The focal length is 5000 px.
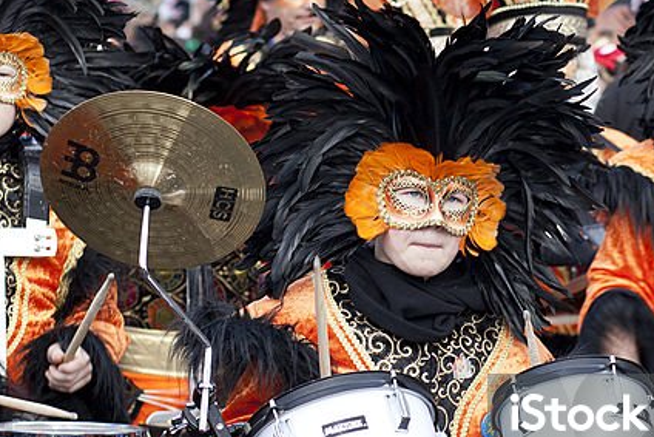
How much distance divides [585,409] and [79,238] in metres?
1.63

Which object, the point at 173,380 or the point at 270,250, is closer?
the point at 270,250

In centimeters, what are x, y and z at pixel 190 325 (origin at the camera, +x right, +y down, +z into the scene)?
(-25, 20, 925)

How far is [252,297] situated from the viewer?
10969 mm

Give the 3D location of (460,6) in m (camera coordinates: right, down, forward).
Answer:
(0.41, -0.65, 15.28)

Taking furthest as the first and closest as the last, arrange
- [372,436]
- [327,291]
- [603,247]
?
[603,247], [327,291], [372,436]

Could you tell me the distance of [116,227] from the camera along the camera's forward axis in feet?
31.4

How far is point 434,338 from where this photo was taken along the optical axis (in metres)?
10.1

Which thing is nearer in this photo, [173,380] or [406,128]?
[406,128]

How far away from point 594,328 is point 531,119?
6.90ft

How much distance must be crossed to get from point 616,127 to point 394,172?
5.41m

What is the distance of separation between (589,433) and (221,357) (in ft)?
3.38

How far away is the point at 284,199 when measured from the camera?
407 inches

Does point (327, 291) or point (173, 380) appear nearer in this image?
point (327, 291)

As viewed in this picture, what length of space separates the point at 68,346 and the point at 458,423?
3.63 feet

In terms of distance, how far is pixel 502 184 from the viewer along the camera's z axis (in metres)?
10.4

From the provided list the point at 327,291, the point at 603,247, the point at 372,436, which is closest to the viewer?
the point at 372,436

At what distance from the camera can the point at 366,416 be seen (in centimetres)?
866

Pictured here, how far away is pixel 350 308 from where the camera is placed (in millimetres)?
10191

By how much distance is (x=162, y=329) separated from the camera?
13974 millimetres

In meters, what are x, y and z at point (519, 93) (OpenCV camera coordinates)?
(0.40, -0.26, 10.33)

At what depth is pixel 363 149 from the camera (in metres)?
10.3

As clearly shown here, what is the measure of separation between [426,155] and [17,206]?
1.40m
